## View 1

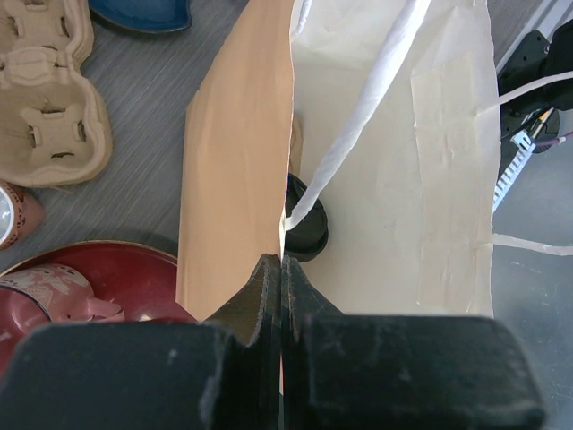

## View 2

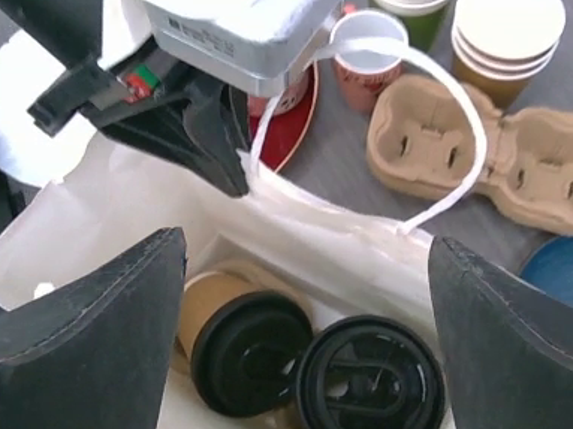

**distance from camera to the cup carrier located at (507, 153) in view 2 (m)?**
0.478 m

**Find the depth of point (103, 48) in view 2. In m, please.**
0.182 m

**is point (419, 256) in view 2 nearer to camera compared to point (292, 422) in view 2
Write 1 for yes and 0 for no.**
1

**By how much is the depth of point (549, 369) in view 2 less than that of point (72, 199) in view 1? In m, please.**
0.304 m

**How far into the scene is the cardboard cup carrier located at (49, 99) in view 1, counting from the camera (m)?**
0.339 m

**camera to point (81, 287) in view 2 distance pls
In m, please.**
0.107 m

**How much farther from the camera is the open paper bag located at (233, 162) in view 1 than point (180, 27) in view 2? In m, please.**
0.036 m

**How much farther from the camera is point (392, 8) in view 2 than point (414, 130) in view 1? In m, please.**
0.257 m

